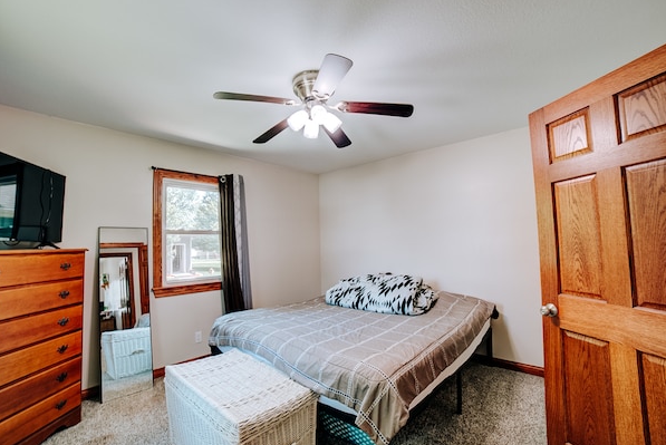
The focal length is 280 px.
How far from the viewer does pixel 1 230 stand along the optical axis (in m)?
1.75

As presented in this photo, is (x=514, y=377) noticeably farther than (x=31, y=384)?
Yes

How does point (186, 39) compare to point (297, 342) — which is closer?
point (186, 39)

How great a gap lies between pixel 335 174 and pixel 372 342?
3.00 meters

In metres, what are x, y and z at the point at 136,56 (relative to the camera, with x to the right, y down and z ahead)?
(-1.14, -0.96, 1.63)

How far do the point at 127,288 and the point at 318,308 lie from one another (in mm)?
1803

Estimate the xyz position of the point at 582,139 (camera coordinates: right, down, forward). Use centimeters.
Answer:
(111, -37, 129)

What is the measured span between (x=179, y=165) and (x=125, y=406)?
88.8 inches

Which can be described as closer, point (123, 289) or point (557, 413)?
point (557, 413)

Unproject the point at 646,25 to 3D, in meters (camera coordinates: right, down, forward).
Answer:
(1.60, -1.01, 1.49)

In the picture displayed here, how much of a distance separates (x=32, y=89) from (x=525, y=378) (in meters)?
4.59

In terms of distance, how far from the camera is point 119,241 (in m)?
2.60

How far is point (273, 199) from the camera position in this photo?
3.94 metres

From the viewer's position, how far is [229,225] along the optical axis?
3282 mm

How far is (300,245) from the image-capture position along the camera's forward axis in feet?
13.9

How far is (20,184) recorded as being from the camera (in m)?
1.86

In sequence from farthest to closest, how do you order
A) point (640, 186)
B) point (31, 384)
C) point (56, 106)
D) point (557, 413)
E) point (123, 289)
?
point (123, 289), point (56, 106), point (31, 384), point (557, 413), point (640, 186)

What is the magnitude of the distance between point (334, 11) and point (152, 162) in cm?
244

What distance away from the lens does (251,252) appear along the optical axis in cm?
364

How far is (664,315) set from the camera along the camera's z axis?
1.03 m

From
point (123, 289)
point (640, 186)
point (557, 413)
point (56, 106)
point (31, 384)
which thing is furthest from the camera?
point (123, 289)

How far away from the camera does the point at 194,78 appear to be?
186cm

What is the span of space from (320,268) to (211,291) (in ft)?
5.82
